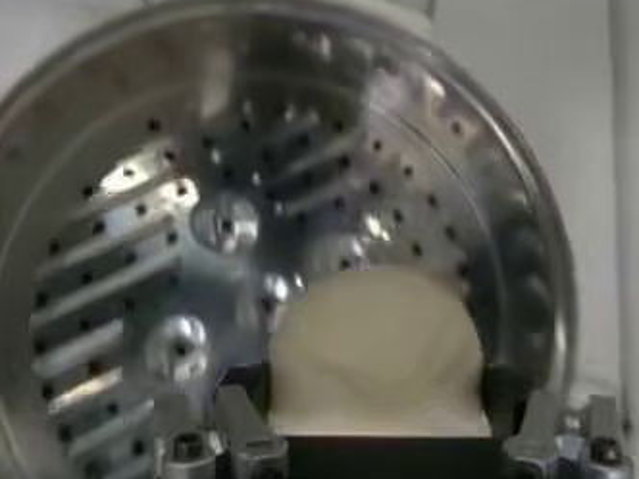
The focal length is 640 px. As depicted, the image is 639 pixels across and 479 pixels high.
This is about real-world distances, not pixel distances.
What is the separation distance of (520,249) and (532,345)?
1.99 inches

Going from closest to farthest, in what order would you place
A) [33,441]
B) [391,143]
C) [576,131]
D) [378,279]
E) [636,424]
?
[378,279] → [33,441] → [391,143] → [636,424] → [576,131]

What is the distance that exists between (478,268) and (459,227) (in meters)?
0.03

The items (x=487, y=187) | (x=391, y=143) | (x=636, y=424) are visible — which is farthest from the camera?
(x=636, y=424)

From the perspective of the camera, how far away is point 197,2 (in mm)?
326

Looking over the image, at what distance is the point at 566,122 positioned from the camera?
58.5 centimetres

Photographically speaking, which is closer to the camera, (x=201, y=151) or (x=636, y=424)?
(x=201, y=151)

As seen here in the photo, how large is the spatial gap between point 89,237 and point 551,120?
42.8cm

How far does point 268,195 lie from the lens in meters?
0.37

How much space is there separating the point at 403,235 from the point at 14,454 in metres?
0.23

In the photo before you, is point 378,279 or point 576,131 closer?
point 378,279

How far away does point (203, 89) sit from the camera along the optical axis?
1.237 feet

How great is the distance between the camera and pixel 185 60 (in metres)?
0.36

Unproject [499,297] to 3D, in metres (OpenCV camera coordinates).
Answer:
(0.099, 0.032, 0.346)

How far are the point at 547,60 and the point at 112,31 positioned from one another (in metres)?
0.44

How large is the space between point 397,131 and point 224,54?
111 mm

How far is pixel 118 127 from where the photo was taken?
0.36 metres

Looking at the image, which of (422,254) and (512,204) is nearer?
(512,204)

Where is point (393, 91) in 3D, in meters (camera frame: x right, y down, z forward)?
(0.043, -0.084, 0.361)

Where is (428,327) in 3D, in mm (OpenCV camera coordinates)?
(40, 32, 232)

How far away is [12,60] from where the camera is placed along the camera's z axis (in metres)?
0.54

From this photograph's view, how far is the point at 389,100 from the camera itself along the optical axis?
0.37 meters

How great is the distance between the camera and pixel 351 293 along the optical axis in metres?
0.24
